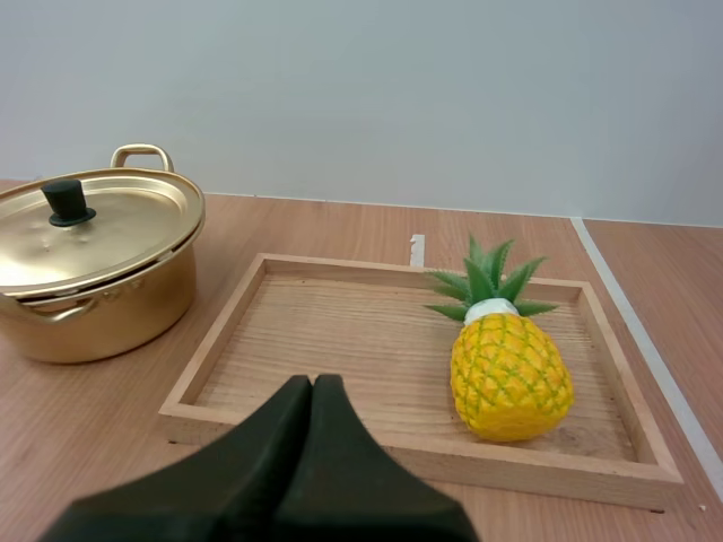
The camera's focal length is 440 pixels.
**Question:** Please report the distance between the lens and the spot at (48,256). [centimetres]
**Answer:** Approximately 26.3 cm.

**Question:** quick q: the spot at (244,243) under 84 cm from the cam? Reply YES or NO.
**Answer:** YES

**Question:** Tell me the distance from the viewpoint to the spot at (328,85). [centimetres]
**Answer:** Its depth is about 41.5 cm.

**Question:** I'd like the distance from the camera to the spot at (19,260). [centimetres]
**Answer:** I'd say 25.9 cm.

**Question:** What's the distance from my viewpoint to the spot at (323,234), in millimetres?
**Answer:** I'd estimate 433 mm.

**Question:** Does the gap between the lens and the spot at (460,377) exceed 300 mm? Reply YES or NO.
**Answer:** NO

